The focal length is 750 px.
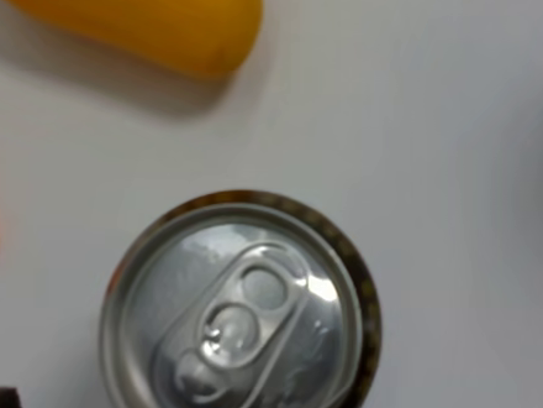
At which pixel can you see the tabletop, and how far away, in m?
[480,98], 0.268 m

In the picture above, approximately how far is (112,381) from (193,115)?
0.138m

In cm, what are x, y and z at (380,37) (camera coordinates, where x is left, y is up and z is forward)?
(-4.0, 6.1, 27.6)

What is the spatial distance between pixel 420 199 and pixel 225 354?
0.131 meters

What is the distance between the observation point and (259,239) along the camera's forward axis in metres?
0.158

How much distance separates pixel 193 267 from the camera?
15.8 cm

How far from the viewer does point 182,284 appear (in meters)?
0.158

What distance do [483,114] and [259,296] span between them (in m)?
0.145

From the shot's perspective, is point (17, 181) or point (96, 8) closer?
point (96, 8)

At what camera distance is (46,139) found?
27.9 cm

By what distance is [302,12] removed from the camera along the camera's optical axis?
280 millimetres

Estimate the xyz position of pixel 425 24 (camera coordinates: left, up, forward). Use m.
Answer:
(-0.056, 0.066, 0.275)

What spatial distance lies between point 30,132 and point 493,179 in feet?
0.554

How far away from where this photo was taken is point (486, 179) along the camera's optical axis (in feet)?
0.864

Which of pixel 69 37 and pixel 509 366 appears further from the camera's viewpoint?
pixel 69 37

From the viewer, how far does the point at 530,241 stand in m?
0.258

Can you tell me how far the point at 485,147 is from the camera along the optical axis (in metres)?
0.265

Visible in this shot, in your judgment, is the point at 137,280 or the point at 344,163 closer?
the point at 137,280

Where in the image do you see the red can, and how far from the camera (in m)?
(240, 334), 0.155 m
